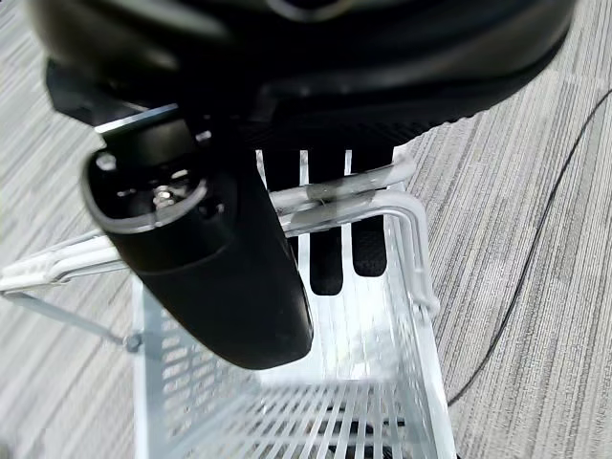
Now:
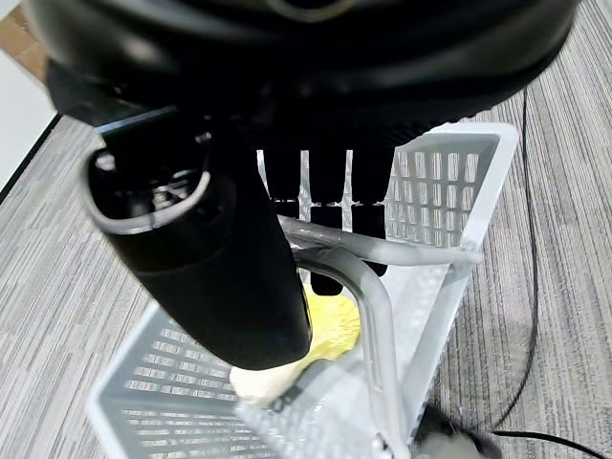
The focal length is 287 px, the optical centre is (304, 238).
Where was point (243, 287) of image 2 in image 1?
on the gripper
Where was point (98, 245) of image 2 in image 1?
hidden
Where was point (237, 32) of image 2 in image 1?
on the gripper
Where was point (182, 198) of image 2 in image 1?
on the gripper
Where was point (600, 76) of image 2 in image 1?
out of view
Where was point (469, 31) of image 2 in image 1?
on the gripper
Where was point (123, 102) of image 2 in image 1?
on the gripper
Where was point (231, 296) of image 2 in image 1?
on the gripper
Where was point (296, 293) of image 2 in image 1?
on the gripper
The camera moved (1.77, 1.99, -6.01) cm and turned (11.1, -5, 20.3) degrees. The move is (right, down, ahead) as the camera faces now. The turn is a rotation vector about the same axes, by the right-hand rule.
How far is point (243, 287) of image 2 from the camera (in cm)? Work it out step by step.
In image 1: it moves with the camera, so can't triangulate
Depth: about 6.1 cm
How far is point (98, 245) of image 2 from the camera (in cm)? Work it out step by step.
In image 1: hidden, so can't triangulate
Depth: about 118.6 cm
